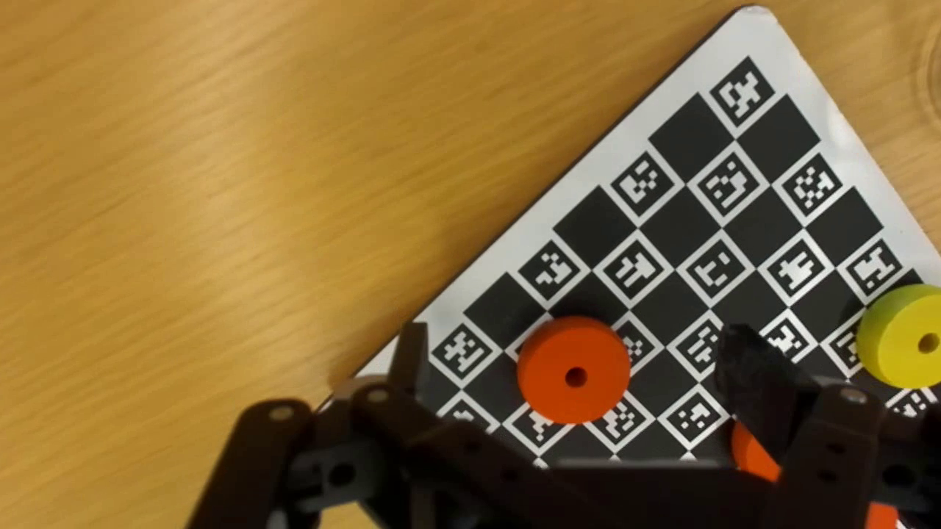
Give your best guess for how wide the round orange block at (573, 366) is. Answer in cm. 4 cm.
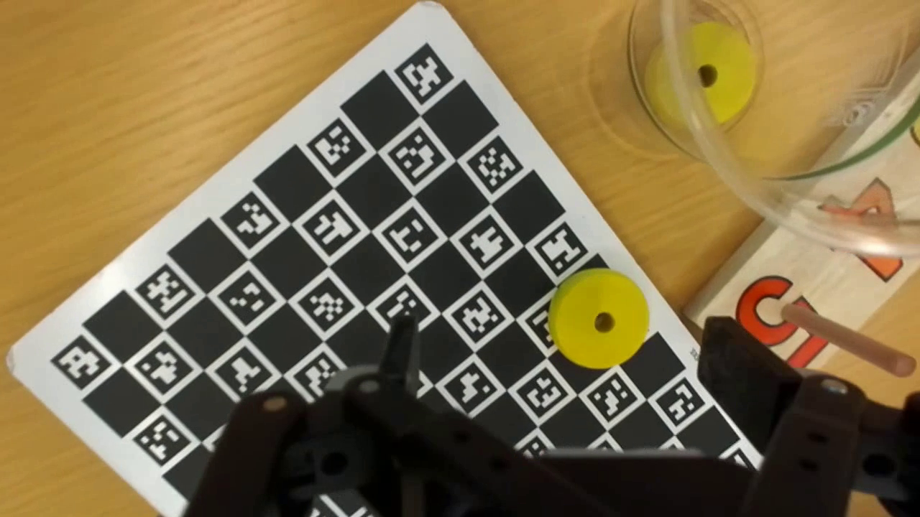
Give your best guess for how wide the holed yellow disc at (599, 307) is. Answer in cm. 4 cm.
